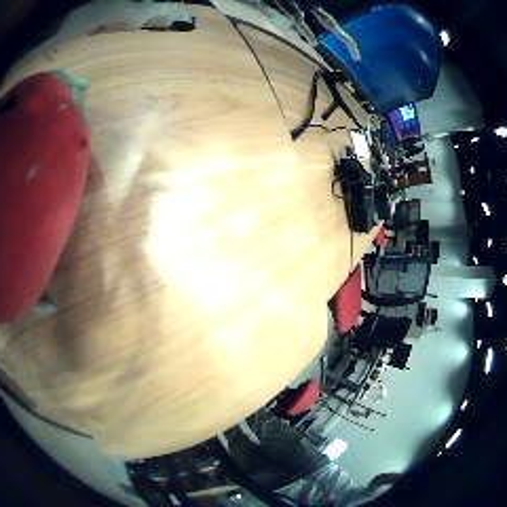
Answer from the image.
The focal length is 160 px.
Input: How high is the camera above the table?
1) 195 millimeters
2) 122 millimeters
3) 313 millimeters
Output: 2
